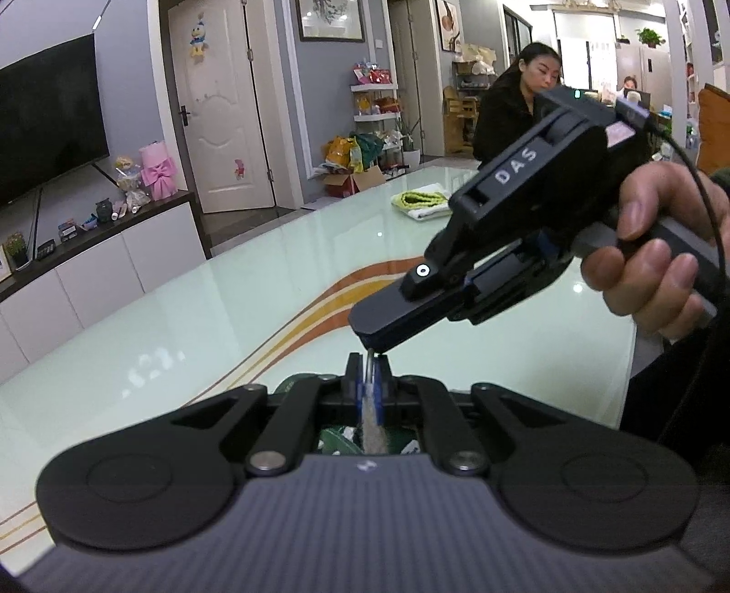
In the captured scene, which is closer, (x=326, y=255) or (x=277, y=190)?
(x=326, y=255)

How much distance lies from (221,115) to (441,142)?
237.3 cm

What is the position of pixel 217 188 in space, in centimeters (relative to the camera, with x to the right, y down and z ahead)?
(-131.4, -84.6, 267.7)

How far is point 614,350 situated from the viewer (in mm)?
291

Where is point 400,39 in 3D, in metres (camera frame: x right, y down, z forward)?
(0.353, -2.714, 3.014)

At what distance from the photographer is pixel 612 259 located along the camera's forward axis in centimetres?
11.8

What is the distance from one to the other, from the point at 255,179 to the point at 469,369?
2.65 m

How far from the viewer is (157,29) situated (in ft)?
4.09

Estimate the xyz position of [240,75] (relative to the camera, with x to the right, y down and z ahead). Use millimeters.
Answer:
(-996, -1629, 2135)

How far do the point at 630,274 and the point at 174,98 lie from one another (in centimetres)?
322.1

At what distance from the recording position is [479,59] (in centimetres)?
314.8

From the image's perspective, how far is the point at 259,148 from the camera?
7.962 ft

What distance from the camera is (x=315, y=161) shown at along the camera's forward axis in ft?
8.20

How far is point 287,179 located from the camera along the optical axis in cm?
250.5

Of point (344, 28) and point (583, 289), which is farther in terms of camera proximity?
point (344, 28)

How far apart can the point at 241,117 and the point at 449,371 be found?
2677 mm

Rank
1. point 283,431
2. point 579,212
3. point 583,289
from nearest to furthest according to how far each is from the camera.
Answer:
point 283,431, point 579,212, point 583,289

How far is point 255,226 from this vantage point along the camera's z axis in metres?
2.35

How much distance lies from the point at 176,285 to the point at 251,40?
2.41 m

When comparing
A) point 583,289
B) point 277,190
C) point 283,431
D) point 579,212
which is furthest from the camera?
point 277,190

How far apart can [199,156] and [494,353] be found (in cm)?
300.3

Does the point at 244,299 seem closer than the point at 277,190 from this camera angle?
Yes

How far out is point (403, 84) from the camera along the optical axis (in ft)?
10.74
